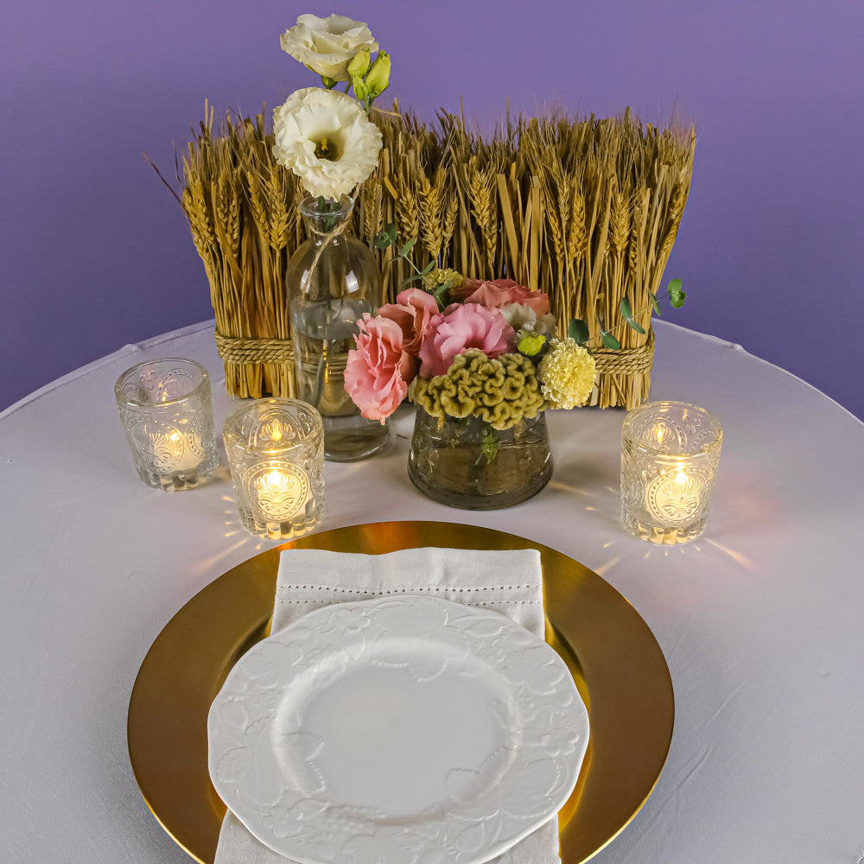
The eucalyptus sprig at <628, 318> appears at a camera distance of 38.8 inches.
The image puts the glass flower vase at <332, 322> at a depth of 40.5 inches.
The yellow carnation at <567, 374> appears at a camera distance of 36.4 inches.
The range from the camera to the embossed glass votive at <668, 471> is 37.5 inches.
The depth offset of the flower arrangement at <436, 201> relative to the point at <173, 726> is 7.4 inches.
Looking at the point at <193, 722> and the point at <450, 132>, what sits nearer the lens is the point at <193, 722>.
